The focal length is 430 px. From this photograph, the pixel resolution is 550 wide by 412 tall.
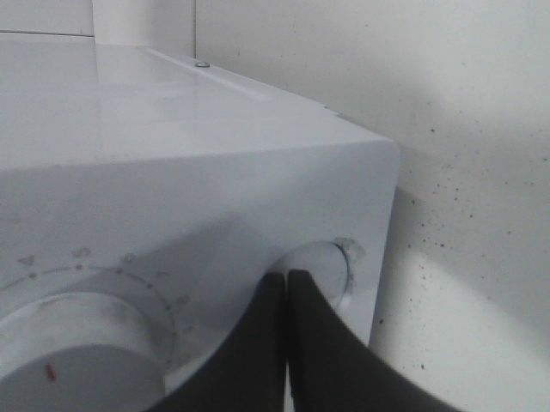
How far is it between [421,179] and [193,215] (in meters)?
0.075

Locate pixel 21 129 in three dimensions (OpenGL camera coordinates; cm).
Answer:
(-5.8, 1.4, -9.9)

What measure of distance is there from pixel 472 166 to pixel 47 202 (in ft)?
0.340

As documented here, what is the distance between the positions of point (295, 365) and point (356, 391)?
0.031 m

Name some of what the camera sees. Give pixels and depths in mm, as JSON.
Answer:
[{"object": "round control", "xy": [322, 273], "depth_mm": 120}]

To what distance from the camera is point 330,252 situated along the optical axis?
11.8cm

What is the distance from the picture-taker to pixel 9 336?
0.081m

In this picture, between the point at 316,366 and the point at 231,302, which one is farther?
the point at 231,302

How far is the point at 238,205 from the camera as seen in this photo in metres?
0.100

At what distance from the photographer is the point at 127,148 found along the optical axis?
92 millimetres

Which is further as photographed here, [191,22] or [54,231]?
[191,22]

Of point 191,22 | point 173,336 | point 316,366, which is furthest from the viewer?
point 191,22

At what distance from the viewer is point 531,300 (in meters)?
0.106

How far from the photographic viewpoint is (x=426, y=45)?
5.04 inches

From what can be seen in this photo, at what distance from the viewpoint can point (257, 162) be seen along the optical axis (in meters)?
0.099

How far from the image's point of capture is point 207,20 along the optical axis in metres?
0.273

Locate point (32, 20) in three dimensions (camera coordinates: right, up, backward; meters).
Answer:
(-0.356, 0.250, -0.635)

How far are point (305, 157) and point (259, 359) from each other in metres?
0.048
